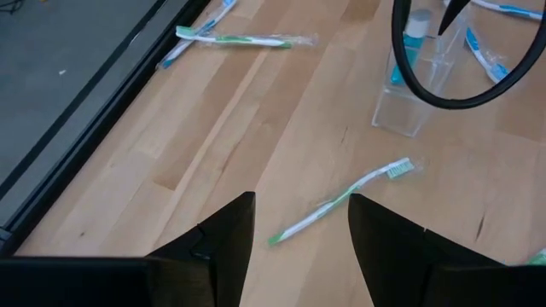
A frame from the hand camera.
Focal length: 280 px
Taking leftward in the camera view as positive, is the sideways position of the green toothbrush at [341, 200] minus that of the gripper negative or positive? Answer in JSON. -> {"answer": "negative"}
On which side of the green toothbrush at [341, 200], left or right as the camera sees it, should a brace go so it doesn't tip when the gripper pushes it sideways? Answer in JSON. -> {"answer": "right"}
